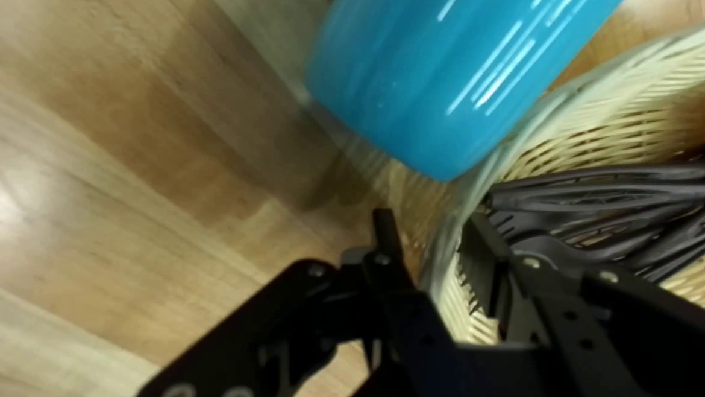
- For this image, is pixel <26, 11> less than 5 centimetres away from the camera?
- No
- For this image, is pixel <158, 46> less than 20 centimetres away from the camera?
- Yes
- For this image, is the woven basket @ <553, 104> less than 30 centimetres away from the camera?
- Yes
